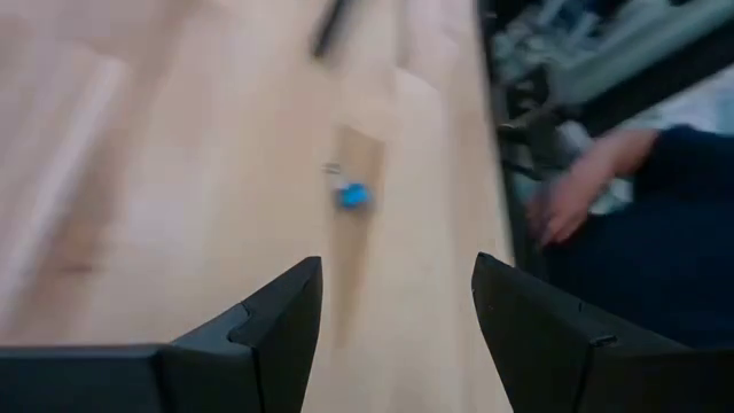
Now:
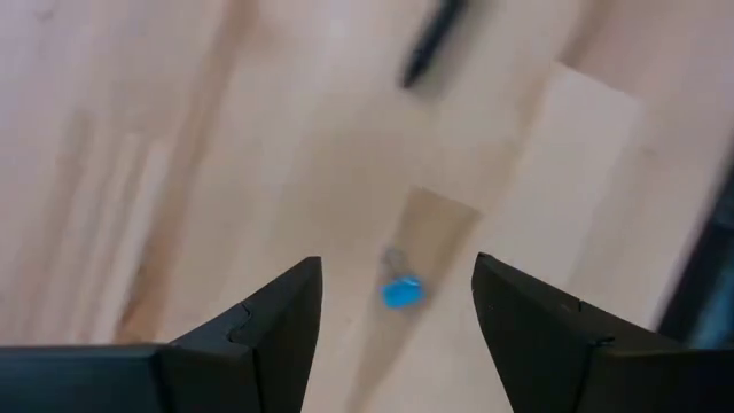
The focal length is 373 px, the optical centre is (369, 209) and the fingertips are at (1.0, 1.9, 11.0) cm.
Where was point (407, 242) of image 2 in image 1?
[342, 158]
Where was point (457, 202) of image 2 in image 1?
[369, 136]
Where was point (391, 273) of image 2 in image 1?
[337, 181]
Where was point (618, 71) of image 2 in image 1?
[427, 75]
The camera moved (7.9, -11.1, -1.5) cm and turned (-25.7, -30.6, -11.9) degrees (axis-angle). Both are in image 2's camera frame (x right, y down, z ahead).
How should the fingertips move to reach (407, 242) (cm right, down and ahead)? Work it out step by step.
Match in image 1: (342, 158)
Lens distortion: small
Without the rotation = (342, 158) rotated by (25.7, 30.6, 11.9) degrees = (613, -44)
Disparity in y = -44 - 242 = -286 px
Pixels from centre = -44 - 209 = -253 px
Depth = (focal length * move down - pixels from centre * move ahead) / disparity = (373 * (-11.1) - (-253) * (-1.5)) / (-286) = (-4140.3 - 379.5) / (-286) = -4519.8 / (-286) = 15.8 cm
Right of the camera = (x - centre x) * depth / focal length = (407 - 369) * 15.8 / 373 = 1.6 cm
Down from the camera = (y - centre y) * depth / focal length = (242 - 209) * 15.8 / 373 = 1.4 cm
From the fingertips = (right, down, depth) - fingertips = (1.6, 1.4, 15.8) - (1.0, 1.9, 11.0) = (0.6, -0.5, 4.8) cm
If I closed now, would that point be between the fingertips? no
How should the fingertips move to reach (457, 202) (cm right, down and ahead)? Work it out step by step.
Match in image 1: (369, 136)
Lens distortion: small
Without the rotation = (369, 136) rotated by (25.7, 30.6, 11.9) degrees = (671, -83)
Disparity in y = -83 - 202 = -285 px
Pixels from centre = -83 - 209 = -292 px
Depth = (focal length * move down - pixels from centre * move ahead) / disparity = (373 * (-11.1) - (-292) * (-1.5)) / (-285) = (-4140.3 - 438) / (-285) = -4578.3 / (-285) = 16.1 cm
Right of the camera = (x - centre x) * depth / focal length = (457 - 369) * 16.1 / 373 = 3.8 cm
Down from the camera = (y - centre y) * depth / focal length = (202 - 209) * 16.1 / 373 = -0.3 cm
From the fingertips = (right, down, depth) - fingertips = (3.8, -0.3, 16.1) - (1.0, 1.9, 11.0) = (2.8, -2.2, 5.1) cm
If I closed now, would that point be between the fingertips? no
